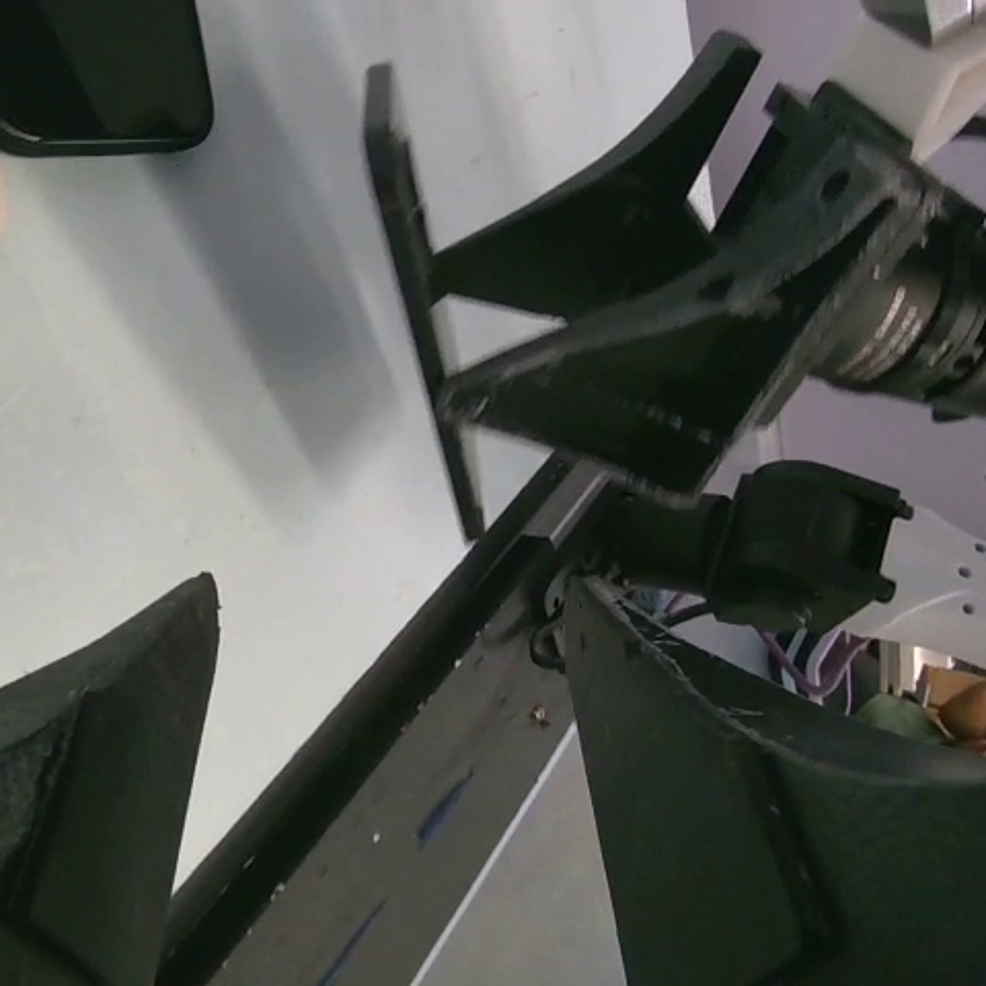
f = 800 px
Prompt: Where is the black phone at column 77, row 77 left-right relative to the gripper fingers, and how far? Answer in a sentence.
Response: The side offset from the fingertips to the black phone at column 77, row 77 works out to 0.087 meters to the left.

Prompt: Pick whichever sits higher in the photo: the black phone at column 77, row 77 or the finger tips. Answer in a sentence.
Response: The black phone at column 77, row 77 is higher in the photo.

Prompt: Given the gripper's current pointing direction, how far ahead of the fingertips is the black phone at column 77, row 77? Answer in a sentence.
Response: In the pointing direction, the distance still to close between the jaws and the black phone at column 77, row 77 is 0.151 meters.

